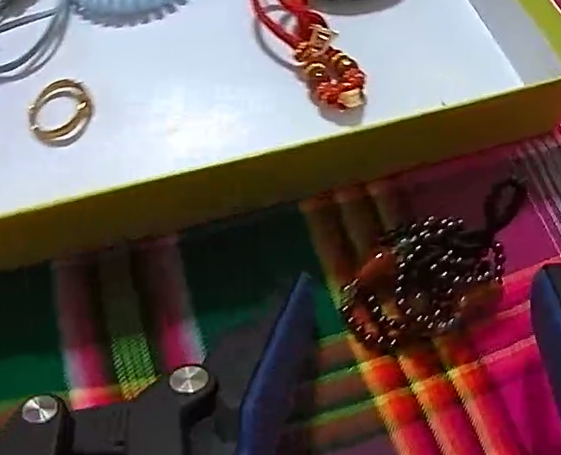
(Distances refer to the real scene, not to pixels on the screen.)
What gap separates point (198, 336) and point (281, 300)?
0.037 metres

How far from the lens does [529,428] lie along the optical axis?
0.124 m

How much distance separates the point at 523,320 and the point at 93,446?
0.379 ft

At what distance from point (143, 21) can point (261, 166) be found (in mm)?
94

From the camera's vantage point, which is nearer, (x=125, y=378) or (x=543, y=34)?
(x=125, y=378)

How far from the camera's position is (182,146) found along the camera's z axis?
6.26 inches

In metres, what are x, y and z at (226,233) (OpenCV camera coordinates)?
(-0.015, 0.002, 0.150)

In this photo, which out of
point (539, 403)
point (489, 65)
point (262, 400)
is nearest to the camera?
point (262, 400)

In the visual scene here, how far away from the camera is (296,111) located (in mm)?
165

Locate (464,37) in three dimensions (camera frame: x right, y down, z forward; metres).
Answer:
(0.068, -0.072, 0.182)

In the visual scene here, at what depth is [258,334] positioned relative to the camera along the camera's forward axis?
0.100 metres

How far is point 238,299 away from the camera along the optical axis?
14.2 cm

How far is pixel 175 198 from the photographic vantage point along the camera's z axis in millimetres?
129

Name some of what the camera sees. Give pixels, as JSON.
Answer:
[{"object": "dark beaded bracelet", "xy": [428, 280]}, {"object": "green-rimmed tray", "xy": [220, 152]}]

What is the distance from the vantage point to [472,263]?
0.126 m

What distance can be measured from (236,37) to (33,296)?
0.361 ft

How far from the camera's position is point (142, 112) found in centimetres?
16.4

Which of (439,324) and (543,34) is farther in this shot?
(543,34)
